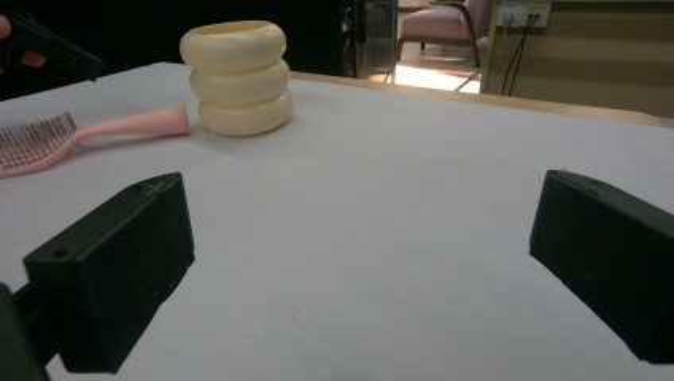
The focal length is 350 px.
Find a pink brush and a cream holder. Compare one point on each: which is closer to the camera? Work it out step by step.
Pink brush: pixel (35, 143), depth ≈ 34.3 cm
Cream holder: pixel (231, 51), depth ≈ 31.1 cm
Comparison: 31.1 < 34.3
Closer to the camera: cream holder
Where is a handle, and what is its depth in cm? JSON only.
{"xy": [162, 123], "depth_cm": 35.8}
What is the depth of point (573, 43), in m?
1.217
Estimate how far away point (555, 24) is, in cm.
122.3
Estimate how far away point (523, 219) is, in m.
0.217
